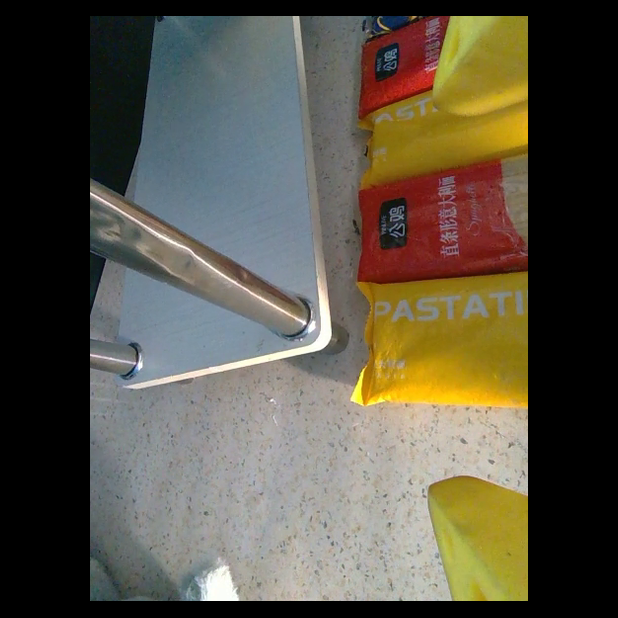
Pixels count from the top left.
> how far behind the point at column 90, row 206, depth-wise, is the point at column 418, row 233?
Just about 5.7 in.
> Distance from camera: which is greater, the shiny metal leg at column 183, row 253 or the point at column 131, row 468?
Probably the point at column 131, row 468.
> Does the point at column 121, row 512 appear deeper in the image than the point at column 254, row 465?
yes
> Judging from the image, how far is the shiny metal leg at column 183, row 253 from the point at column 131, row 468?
Around 12.1 in.
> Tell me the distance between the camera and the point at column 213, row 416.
Depth: 13.5 in.
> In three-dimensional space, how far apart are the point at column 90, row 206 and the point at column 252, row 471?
That's roughly 9.8 in.
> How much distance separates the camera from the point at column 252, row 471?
Roughly 12.2 in.
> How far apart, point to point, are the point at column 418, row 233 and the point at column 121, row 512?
Close to 14.5 in.
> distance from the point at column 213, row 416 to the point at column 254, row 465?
I'd say 2.4 in.
